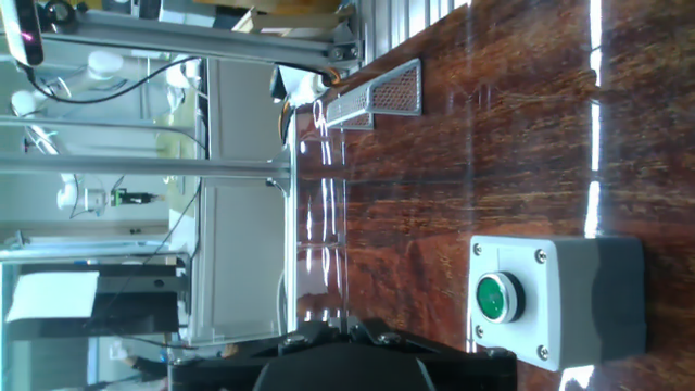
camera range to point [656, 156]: 28 centimetres
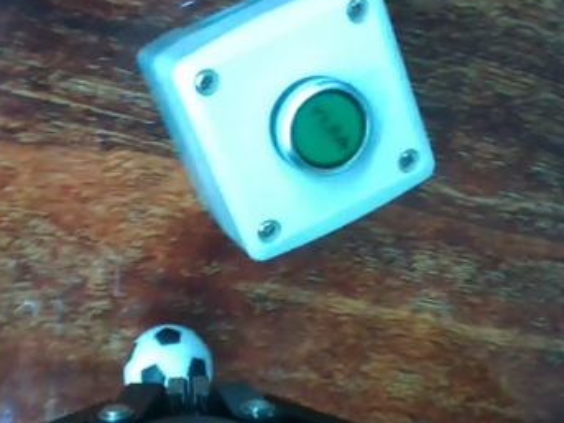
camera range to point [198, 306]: 32 centimetres
